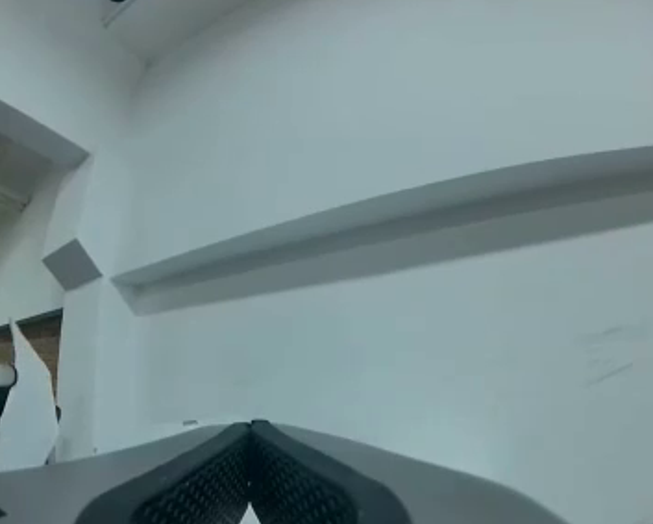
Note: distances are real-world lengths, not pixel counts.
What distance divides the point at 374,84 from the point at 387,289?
2.077 ft

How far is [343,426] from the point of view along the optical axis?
71.6cm

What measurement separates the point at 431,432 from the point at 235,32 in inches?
75.45

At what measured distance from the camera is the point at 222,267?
0.984 meters

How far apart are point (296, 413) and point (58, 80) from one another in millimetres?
1837

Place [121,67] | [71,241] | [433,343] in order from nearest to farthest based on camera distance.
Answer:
1. [433,343]
2. [71,241]
3. [121,67]

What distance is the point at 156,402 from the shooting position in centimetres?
88.4

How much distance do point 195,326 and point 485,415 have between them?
3.148 ft

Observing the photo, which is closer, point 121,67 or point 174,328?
point 174,328

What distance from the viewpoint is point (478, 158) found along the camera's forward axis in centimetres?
67.4

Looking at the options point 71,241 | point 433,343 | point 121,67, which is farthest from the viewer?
point 121,67

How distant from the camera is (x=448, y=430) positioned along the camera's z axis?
2.129 ft

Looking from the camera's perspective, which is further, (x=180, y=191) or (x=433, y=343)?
(x=180, y=191)

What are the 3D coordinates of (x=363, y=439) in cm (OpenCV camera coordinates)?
(12.1, 47.3, 69.2)

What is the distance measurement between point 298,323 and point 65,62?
5.780 ft

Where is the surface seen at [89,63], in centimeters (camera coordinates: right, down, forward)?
(-123.7, -119.1, 105.0)

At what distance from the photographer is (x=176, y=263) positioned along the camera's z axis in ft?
3.003

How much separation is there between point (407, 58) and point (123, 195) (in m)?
1.302

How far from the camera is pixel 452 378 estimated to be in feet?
2.266

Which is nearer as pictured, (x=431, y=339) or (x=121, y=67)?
(x=431, y=339)

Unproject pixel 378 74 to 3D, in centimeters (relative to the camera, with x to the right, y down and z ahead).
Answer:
(19.1, -59.7, 85.0)

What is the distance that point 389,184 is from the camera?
716 mm

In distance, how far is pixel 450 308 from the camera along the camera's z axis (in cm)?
74.9
